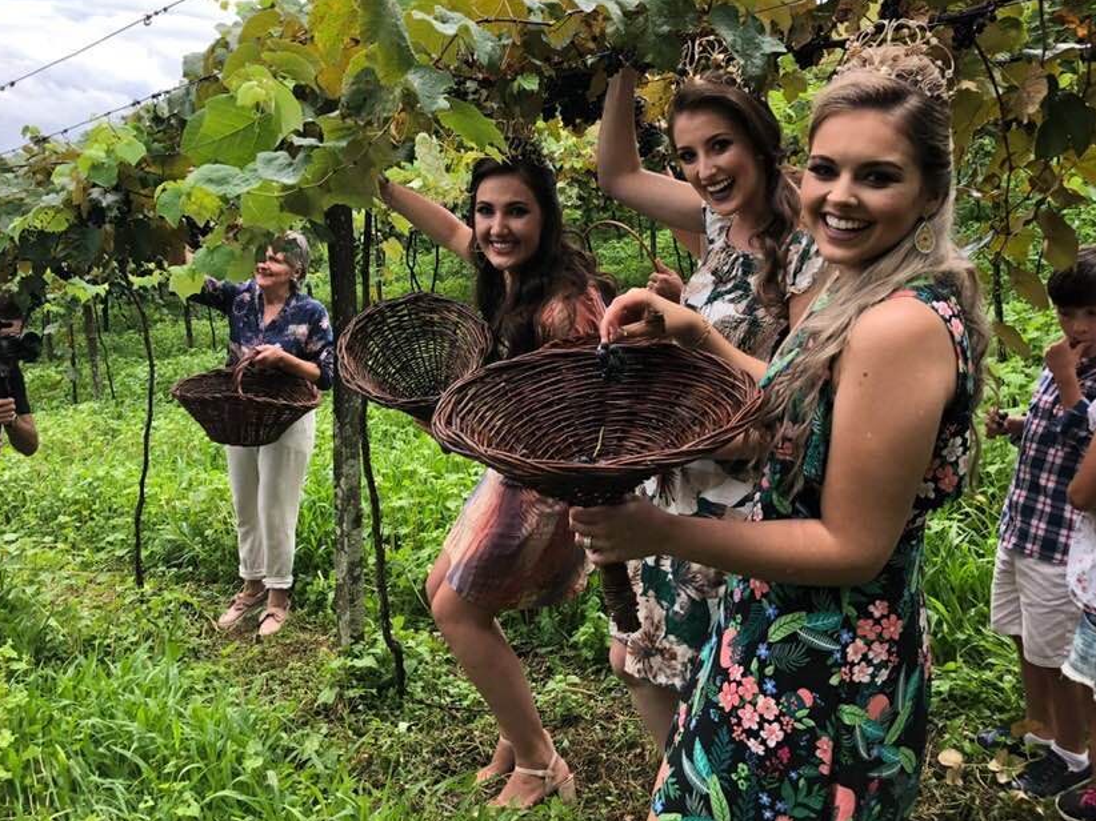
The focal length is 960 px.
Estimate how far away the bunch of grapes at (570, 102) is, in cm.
250.2
